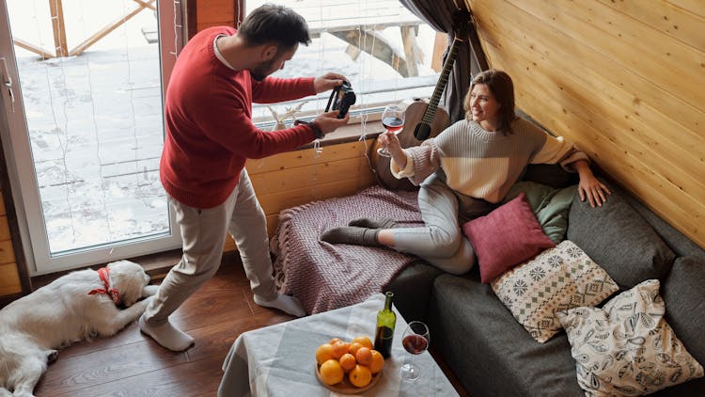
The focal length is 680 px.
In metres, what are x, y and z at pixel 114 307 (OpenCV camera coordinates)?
(-1.02, 0.46, 2.92)

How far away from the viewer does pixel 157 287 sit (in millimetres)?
3109

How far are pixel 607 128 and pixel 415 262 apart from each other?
3.14 ft

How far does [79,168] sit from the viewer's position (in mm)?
3000

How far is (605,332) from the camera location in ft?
7.88

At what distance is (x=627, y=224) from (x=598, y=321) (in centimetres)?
42

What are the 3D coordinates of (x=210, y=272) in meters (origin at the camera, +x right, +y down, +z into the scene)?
(-0.57, 0.30, 2.74)

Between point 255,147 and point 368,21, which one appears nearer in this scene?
point 255,147

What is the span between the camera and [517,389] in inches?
95.7

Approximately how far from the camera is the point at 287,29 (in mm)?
2156

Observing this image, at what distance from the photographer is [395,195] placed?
11.1ft

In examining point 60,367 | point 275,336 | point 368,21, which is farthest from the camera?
point 368,21

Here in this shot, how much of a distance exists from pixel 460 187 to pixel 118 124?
152 cm

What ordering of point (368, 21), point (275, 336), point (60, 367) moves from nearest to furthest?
point (275, 336) → point (60, 367) → point (368, 21)

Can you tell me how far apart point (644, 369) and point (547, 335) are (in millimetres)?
380

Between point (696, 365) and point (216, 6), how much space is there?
88.1 inches

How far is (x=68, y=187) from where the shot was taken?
9.94 ft

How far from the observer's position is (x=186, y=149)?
2426 mm

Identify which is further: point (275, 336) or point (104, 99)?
point (104, 99)

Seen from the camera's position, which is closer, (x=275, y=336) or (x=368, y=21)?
(x=275, y=336)

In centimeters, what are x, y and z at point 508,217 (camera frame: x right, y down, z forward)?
(65, 8, 286)

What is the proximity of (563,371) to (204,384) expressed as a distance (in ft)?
4.54

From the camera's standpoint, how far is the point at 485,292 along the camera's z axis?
2.82 meters
